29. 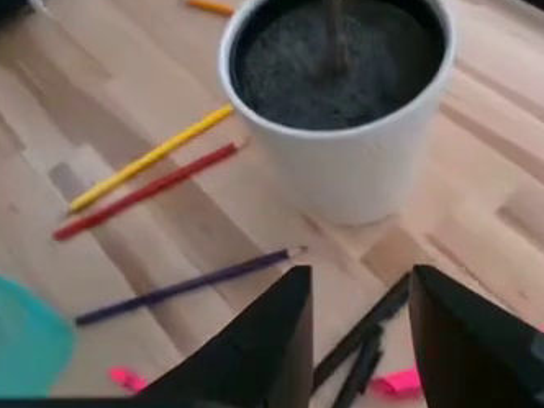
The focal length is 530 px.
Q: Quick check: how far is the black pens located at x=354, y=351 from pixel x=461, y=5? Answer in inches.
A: about 12.8 inches
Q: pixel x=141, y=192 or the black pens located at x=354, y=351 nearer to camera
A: the black pens located at x=354, y=351
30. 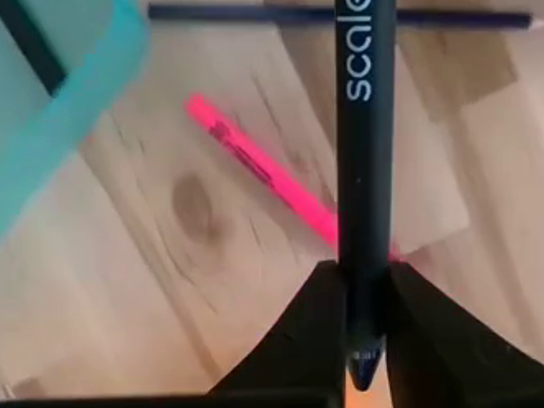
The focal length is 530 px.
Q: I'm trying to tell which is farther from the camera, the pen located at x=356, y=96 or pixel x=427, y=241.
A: pixel x=427, y=241
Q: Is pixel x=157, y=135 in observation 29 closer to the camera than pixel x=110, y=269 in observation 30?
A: no
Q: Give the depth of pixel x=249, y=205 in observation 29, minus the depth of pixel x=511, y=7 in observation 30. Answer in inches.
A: 7.7 inches
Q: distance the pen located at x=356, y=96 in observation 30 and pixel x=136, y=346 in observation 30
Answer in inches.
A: about 7.6 inches
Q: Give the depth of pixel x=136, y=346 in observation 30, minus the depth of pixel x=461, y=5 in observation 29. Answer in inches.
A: -8.7 inches
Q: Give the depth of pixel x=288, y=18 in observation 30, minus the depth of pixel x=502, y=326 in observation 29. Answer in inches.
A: 5.8 inches
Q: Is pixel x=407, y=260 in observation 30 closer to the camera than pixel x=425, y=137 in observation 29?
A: yes
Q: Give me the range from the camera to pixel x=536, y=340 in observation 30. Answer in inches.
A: about 9.4 inches
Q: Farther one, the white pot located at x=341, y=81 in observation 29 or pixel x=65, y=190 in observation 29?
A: pixel x=65, y=190 in observation 29
